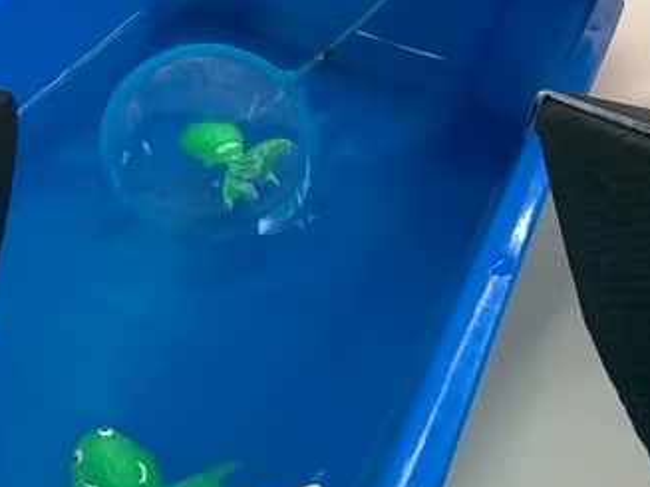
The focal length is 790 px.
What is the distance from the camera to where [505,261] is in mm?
191

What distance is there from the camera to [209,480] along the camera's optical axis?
0.664 ft

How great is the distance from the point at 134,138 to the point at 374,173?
0.089 metres

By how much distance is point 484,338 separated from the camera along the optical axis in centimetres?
17.7

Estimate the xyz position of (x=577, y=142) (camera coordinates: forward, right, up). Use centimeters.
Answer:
(9.1, 2.8, 1.2)

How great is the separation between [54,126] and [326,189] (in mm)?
110

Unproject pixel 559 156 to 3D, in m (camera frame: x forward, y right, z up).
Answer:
(0.096, 0.028, 0.011)

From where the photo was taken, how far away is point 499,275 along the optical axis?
0.189 m

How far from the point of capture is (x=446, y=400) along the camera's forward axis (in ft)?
0.540

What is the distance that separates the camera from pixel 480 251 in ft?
0.643

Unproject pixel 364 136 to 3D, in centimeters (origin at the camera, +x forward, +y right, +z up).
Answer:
(30.5, 1.5, 4.2)

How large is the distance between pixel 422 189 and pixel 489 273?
0.101 m

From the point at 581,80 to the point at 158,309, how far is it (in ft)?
0.471

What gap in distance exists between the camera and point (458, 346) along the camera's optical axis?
17.4cm

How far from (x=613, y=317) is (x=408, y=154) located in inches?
8.56

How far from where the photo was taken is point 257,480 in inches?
8.04

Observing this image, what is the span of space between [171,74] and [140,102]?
0.016 metres

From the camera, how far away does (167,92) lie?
0.925 feet
